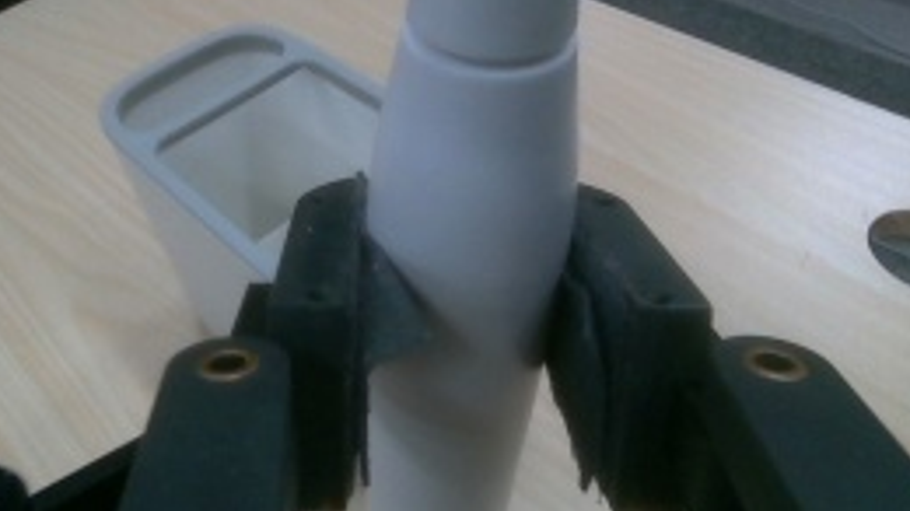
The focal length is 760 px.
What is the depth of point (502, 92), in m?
0.077
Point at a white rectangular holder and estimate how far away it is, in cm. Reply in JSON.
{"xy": [229, 145], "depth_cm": 27.9}
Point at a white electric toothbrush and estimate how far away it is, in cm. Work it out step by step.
Position in the image: (481, 152)
Edge pixels: (368, 182), (571, 193)
Apparent size = √((571 − 368)² + (193 − 182)²) = 203 px
Physical size ≈ 2.3 cm
Distance from the camera = focal length × physical size / apparent size = 760 × 2.3 / 203 = 8.6 cm
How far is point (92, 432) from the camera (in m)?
0.301
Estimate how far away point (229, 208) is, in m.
0.312
